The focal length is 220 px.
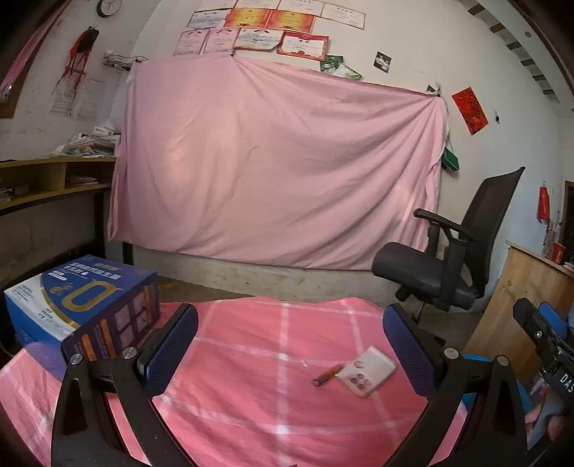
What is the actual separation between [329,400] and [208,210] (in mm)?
1044

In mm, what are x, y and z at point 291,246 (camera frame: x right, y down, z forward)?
(15, 21, 1132)

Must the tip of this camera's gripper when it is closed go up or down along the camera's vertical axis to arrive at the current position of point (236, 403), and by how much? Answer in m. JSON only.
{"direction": "down", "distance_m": 0.108}

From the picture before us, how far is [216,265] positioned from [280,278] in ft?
1.223

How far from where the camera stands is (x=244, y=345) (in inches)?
9.17

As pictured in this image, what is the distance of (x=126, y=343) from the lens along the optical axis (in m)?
0.169

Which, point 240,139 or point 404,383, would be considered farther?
point 240,139

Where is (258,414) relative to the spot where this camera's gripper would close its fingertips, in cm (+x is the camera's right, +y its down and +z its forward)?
(-2.6, 11.4, 1.7)

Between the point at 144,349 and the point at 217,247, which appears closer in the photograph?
the point at 144,349

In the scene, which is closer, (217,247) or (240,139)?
(240,139)

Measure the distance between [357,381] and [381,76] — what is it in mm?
1404

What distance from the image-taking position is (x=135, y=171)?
0.927 m

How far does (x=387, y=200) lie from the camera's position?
1.073m

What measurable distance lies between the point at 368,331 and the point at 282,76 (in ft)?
3.865

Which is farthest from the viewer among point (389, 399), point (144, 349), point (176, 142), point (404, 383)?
point (176, 142)

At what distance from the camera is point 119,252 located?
3.744ft

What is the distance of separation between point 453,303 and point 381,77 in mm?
1206

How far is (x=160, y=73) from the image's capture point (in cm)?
80.6

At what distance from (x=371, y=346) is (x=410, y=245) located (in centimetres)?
106.7

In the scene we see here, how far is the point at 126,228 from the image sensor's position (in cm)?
97.9

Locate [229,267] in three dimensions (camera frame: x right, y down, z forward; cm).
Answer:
(-33.0, 13.9, 120.8)

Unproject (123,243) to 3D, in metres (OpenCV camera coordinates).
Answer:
(-1.033, 0.005, 1.098)

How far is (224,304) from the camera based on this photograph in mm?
305

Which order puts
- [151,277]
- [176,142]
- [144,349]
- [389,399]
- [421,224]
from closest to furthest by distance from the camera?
[144,349], [389,399], [151,277], [176,142], [421,224]

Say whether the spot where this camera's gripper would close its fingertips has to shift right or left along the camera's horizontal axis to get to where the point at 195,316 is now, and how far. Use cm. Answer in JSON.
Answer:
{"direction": "left", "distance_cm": 4.7}

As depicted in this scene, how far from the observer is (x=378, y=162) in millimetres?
1031

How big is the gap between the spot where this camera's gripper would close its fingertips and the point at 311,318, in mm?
190
